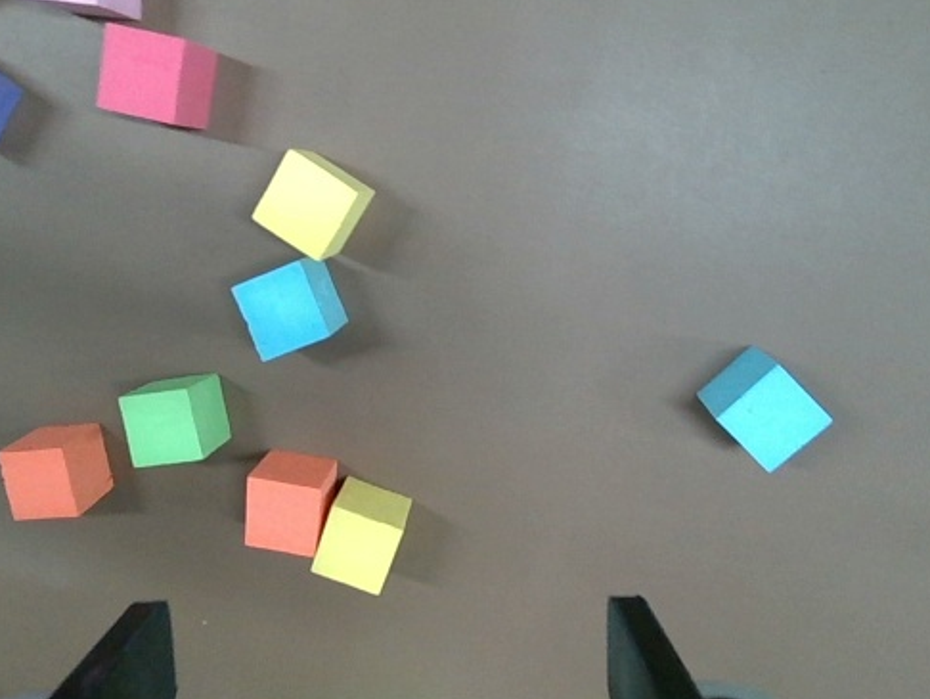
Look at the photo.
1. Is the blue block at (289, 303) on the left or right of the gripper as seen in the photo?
left
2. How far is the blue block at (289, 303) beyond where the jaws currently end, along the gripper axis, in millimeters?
399 millimeters
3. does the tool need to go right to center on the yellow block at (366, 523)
no
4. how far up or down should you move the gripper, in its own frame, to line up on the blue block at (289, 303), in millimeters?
up by 41 millimeters
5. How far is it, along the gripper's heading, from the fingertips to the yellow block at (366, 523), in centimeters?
40.9 centimeters
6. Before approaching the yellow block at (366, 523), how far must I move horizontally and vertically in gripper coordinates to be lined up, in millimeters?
left by 44 millimeters, down by 133 millimeters
